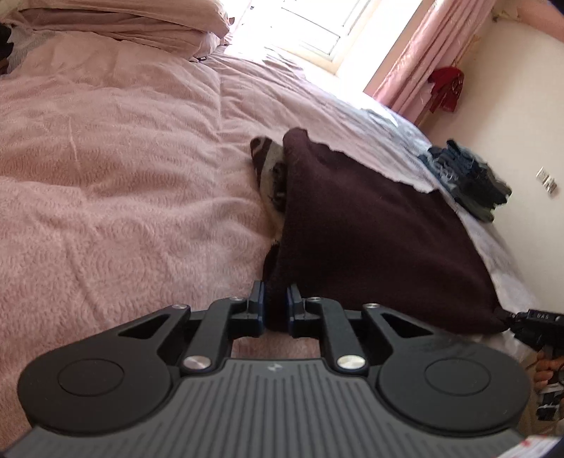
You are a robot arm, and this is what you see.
> Of the spot at column 55, row 306 and the spot at column 129, row 259, which one is farther from the camera? Reply in plain English.
The spot at column 129, row 259 sits farther back.
> what is distance of the spot at column 440, row 349 to the camera
Roughly is fine. Reply in plain English.
The spot at column 440, row 349 sits about 0.06 metres away.
> Compared with the spot at column 228, row 190, is the spot at column 247, row 7 farther from the camera? (yes/no)
yes
> Between the spot at column 55, row 306 and the spot at column 408, row 304, what's the distance? Roughly is fine. Reply in plain English.
About 0.23 metres.
> how far away is the spot at column 122, row 237 from the spot at column 440, row 349
Roughly is fine. Reply in plain English.
Estimated: 0.15 metres.
> hey which is further back, the spot at column 122, row 237 or the spot at column 408, row 304
Reply in plain English.
The spot at column 408, row 304 is further away.
> Please give distance of the spot at column 228, row 190 from the spot at column 247, row 7. Roughly is fine. Reply in plain English.
I'd say 1.69 metres.
